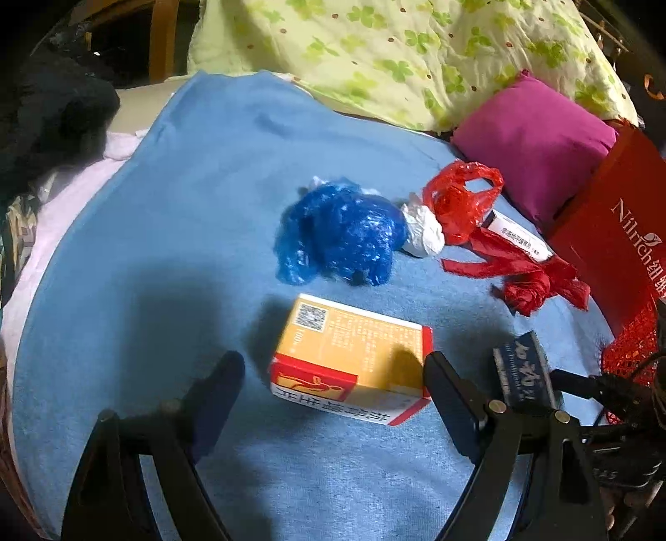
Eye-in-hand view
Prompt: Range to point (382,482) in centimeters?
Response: 11.8 centimetres

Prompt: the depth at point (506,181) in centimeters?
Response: 40.7 centimetres

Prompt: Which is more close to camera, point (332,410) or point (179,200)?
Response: point (332,410)

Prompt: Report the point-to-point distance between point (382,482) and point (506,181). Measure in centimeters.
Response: 55.4 centimetres

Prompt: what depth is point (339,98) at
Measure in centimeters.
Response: 55.0 centimetres

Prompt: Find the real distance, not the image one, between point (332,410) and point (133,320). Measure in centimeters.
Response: 15.6 centimetres

